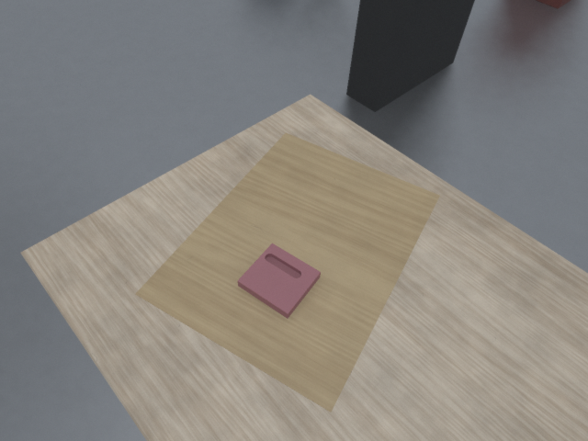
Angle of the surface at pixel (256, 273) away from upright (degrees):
90°
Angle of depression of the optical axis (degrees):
51°
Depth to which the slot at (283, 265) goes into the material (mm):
7 millimetres
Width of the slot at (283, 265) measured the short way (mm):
12 millimetres
